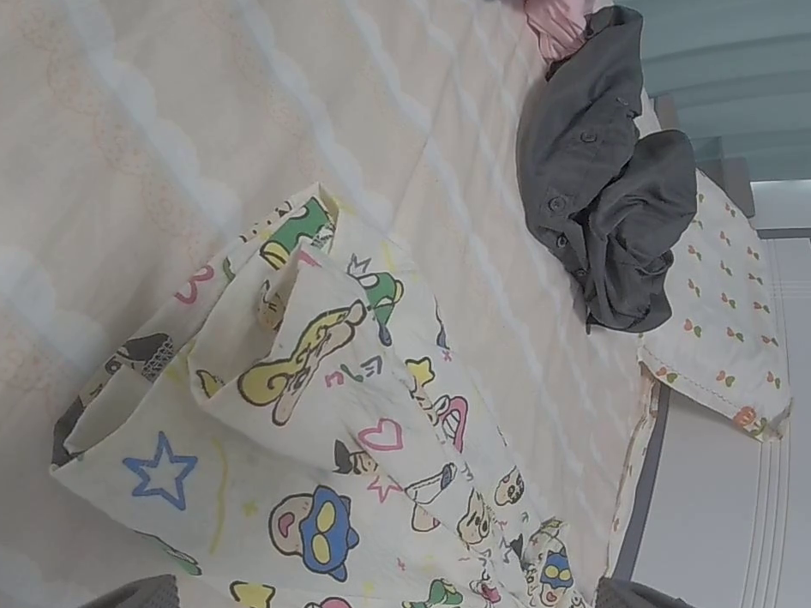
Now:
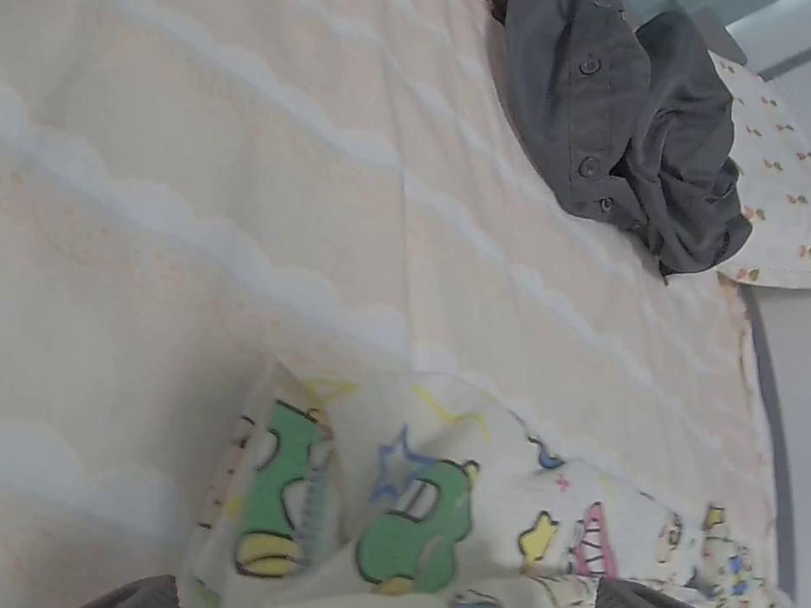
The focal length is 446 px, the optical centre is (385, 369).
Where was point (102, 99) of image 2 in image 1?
[287, 3]
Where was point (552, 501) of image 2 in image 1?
[435, 360]
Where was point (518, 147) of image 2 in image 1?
[513, 169]
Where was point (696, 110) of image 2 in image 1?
[660, 207]
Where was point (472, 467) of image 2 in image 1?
[400, 288]
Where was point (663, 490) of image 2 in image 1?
[519, 457]
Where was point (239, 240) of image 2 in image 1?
[324, 117]
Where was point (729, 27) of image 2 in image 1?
[754, 183]
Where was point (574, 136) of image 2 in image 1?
[555, 178]
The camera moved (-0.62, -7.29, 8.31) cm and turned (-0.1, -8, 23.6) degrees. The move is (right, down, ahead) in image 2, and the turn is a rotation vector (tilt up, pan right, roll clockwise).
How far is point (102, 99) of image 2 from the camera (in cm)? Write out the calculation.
In image 1: (287, 3)
Lens distortion: too large to triangulate
Depth by eye: about 11.2 cm
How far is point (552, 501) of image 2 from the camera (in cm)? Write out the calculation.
In image 1: (435, 360)
Lens distortion: too large to triangulate
Depth by eye: about 15.8 cm
